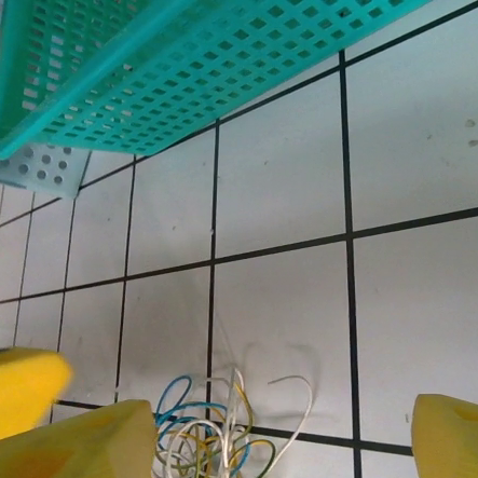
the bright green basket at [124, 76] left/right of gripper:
Left
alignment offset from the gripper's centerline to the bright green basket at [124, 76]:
Left: 79 mm, up: 61 mm
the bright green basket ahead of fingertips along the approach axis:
171 mm
